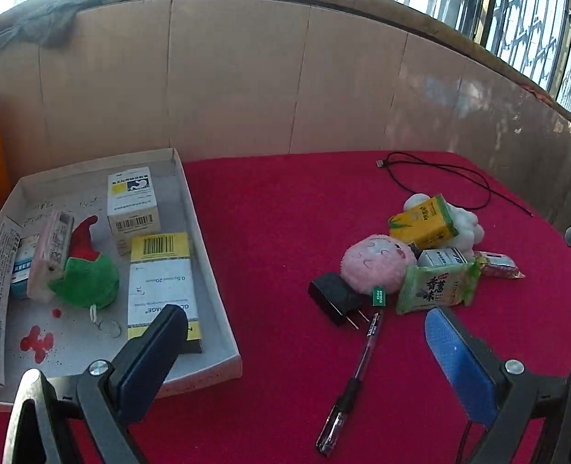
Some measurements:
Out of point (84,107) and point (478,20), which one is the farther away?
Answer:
Point (478,20) is the more distant one.
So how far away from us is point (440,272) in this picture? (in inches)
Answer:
It's about 9.1 inches away.
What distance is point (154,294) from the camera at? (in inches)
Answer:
It's 8.1 inches away.
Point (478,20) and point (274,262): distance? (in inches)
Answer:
I get 33.5 inches.
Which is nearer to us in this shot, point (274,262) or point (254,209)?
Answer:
I'd say point (274,262).
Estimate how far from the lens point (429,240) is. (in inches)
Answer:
The camera is 10.4 inches from point (429,240).
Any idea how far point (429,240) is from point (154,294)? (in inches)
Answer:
approx 10.3 inches
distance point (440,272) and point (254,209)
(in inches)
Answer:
roughly 8.6 inches
